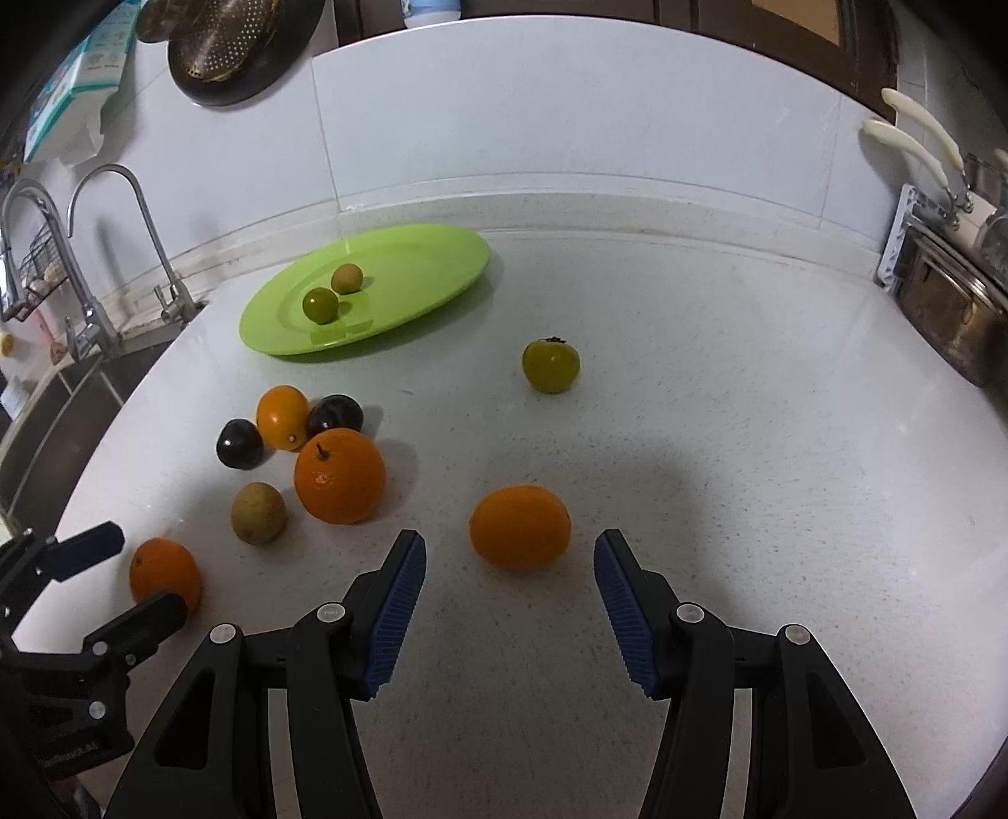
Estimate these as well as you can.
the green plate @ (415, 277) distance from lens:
297 millimetres.
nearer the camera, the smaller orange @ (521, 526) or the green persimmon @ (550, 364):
The smaller orange.
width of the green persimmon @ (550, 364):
30 millimetres.
